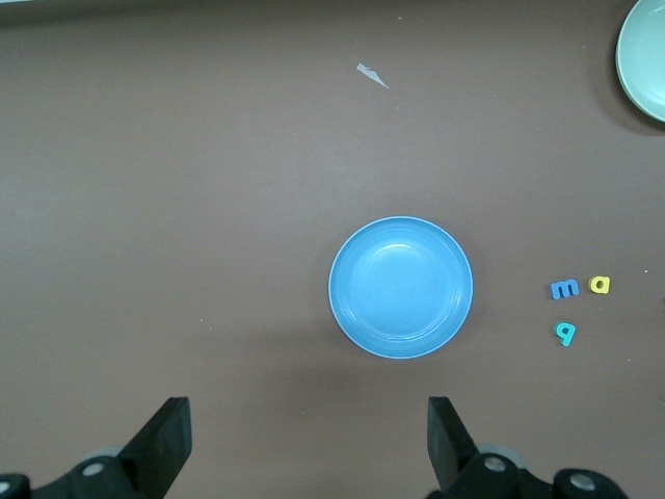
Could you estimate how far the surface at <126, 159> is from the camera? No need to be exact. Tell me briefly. Depth: 580 mm.
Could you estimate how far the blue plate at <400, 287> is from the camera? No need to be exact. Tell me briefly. Depth: 570 mm.
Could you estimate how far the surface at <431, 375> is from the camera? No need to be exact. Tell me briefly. Depth: 580 mm.
